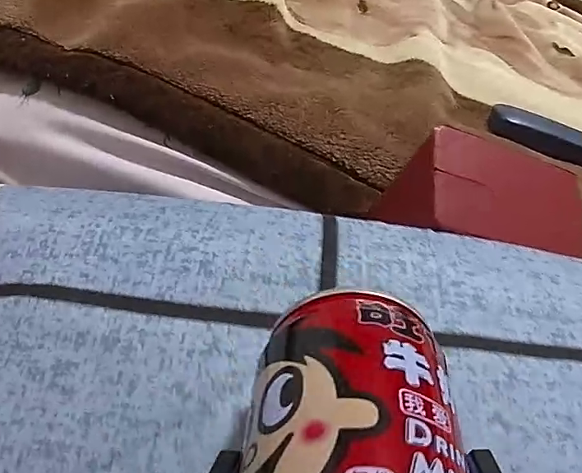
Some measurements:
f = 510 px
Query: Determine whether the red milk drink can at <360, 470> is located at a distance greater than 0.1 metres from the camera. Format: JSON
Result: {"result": false}
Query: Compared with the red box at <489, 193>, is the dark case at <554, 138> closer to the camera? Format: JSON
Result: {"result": false}
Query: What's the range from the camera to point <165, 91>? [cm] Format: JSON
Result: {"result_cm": 33.4}
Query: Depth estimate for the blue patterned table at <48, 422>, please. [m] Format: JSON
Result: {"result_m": 0.133}
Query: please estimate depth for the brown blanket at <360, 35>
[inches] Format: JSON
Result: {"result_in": 21.1}
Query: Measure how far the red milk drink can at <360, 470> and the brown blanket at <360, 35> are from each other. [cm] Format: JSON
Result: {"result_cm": 53.2}
